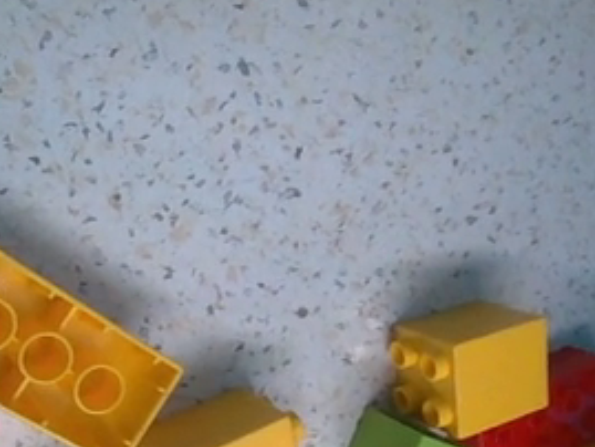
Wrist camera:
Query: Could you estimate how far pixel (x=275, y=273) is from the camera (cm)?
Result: Around 25.9 centimeters.
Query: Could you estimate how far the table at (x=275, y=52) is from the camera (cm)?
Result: Around 25.2 centimeters.
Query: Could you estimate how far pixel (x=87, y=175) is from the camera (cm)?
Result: Around 22.8 centimeters.
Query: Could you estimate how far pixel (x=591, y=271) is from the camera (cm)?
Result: Around 32.8 centimeters.
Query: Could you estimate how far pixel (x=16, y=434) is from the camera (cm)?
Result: Around 22.4 centimeters.
